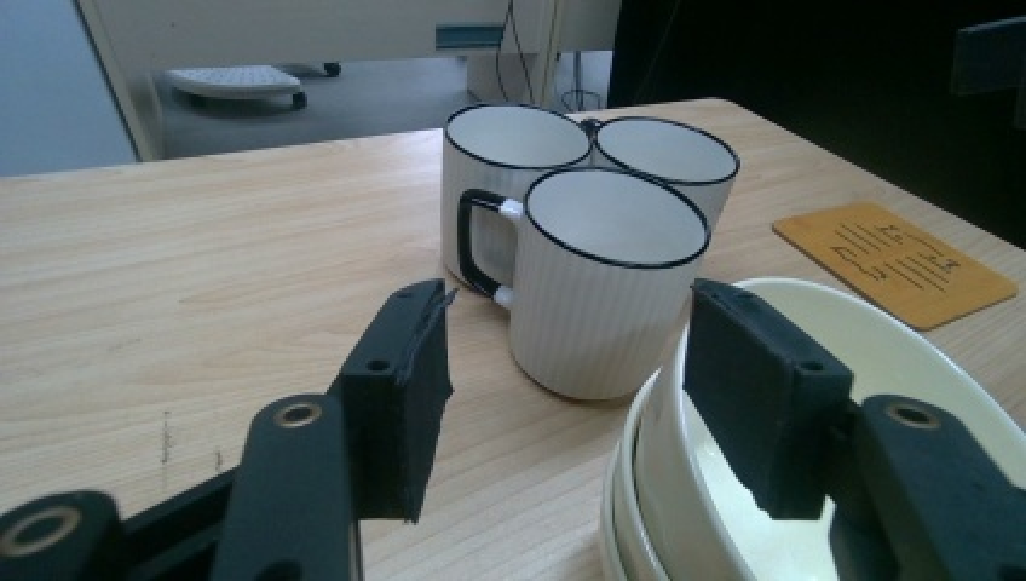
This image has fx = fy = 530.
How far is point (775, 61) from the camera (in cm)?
131.4
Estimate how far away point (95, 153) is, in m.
1.247
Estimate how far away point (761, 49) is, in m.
1.346
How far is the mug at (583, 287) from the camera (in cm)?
27.7
